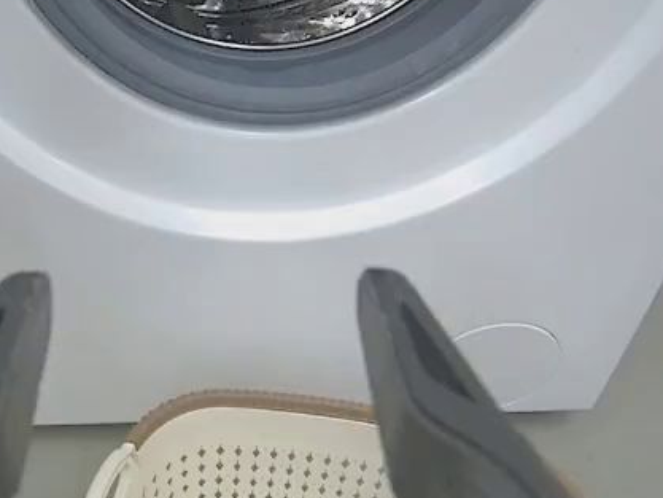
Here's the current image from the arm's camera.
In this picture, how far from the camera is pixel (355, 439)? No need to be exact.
~56 cm

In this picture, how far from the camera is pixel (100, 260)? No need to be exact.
~53 cm

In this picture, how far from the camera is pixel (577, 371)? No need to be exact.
~69 cm

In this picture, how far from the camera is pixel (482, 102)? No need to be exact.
~52 cm

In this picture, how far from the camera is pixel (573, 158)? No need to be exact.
~54 cm

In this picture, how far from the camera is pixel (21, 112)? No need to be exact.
~47 cm

